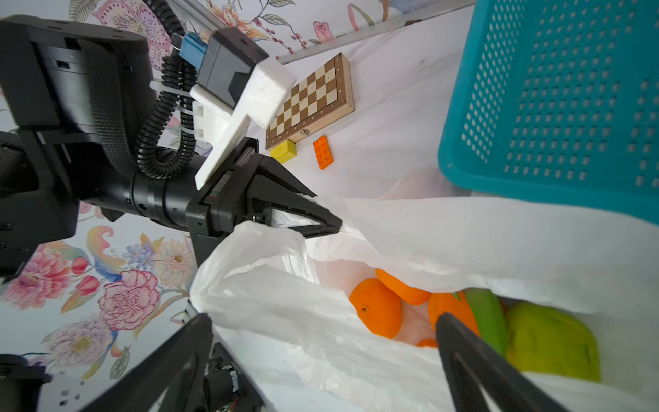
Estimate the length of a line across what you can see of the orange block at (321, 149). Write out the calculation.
Actual size ~ 6.4 cm
Opposite edges: (318, 138), (327, 166)
Size in pixels = sqrt((327 - 318)**2 + (166 - 138)**2) = 29 px
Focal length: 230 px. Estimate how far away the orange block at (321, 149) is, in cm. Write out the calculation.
Distance = focal length * actual size / size in pixels = 230 * 6.4 / 29 = 50.8 cm
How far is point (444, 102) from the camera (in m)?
0.350
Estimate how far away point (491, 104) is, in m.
0.271
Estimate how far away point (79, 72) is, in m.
0.134
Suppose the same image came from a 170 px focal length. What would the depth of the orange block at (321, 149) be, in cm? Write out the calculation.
Distance = focal length * actual size / size in pixels = 170 * 6.4 / 29 = 37.5 cm
